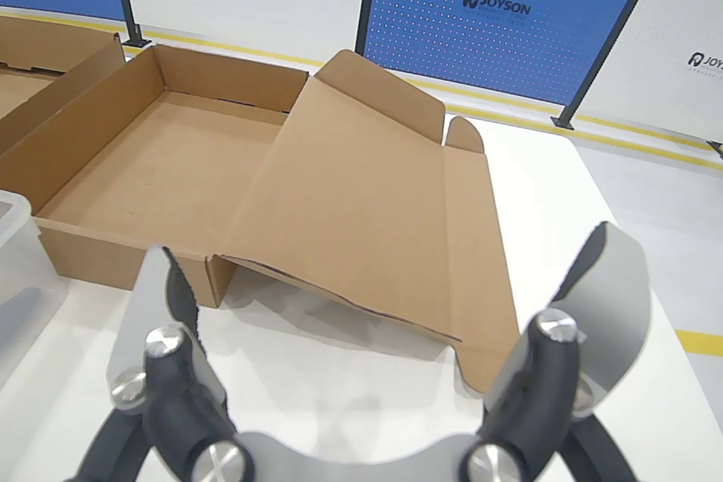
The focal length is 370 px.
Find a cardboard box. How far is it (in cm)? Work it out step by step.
Location: (344, 199)
Edges: (50, 119), (502, 245)
Apparent span = √((502 - 50)² + (245 - 119)²) = 469 px
Real span ≈ 48.2 cm
Distance = focal length · real span / apparent span = 370 · 48.2 / 469 = 38.0 cm
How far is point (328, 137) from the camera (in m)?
0.400
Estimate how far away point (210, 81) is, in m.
0.495
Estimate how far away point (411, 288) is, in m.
0.324
